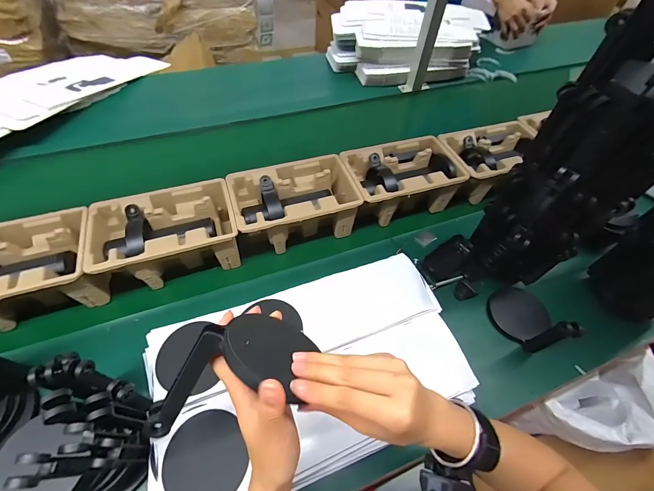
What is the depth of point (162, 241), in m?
0.502
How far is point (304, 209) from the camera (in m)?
0.556
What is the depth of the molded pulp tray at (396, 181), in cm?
65.7
